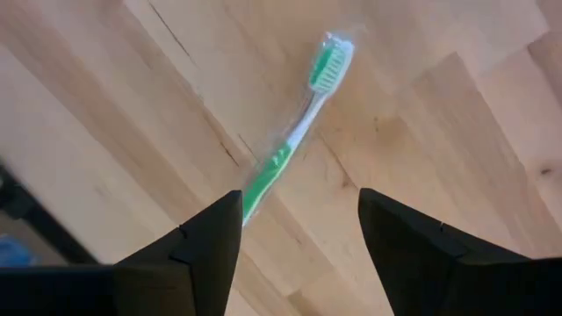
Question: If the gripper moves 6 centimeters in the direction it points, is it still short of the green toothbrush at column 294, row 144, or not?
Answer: yes

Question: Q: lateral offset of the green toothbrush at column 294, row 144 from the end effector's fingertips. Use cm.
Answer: left by 0.1 centimeters

